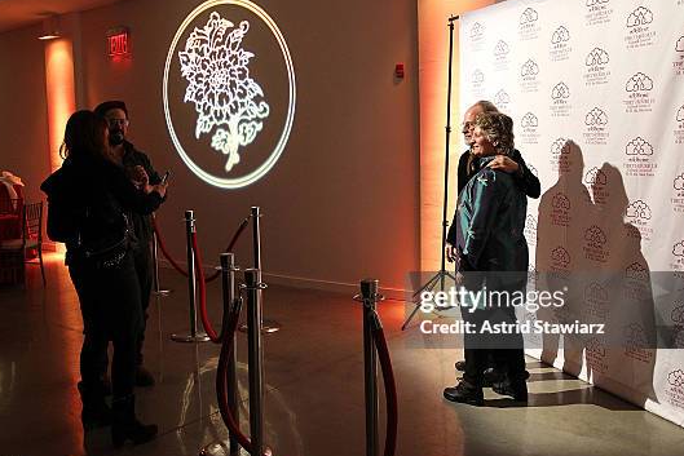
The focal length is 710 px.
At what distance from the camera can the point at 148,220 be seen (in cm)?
408

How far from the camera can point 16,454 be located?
3255 millimetres

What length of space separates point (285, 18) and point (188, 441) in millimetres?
4356

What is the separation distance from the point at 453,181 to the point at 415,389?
6.22 ft

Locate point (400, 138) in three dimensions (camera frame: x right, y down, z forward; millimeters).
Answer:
(481, -739, 5895)

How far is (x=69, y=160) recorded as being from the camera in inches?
125

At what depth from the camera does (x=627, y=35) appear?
3515mm

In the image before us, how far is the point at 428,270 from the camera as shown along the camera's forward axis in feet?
18.4

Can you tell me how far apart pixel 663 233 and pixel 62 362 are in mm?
3670

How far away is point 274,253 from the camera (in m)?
6.95

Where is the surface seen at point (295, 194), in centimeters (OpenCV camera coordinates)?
(-44, -32, 674)

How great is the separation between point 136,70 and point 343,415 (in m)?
5.76

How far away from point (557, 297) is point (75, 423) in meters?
2.72

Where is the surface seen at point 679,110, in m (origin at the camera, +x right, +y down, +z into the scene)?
(1.52, -0.53, 3.22)

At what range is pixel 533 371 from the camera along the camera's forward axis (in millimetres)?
4259

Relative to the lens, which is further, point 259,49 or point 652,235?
point 259,49

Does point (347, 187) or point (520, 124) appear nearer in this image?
point (520, 124)

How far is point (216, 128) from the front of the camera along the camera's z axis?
7.30 metres

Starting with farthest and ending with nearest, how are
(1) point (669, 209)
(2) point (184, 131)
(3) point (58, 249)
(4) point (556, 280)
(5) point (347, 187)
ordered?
(3) point (58, 249)
(2) point (184, 131)
(5) point (347, 187)
(4) point (556, 280)
(1) point (669, 209)

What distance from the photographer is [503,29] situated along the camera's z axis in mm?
4463

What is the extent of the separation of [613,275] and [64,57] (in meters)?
7.56

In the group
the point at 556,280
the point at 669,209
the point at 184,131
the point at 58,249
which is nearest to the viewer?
the point at 669,209

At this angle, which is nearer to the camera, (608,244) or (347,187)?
(608,244)
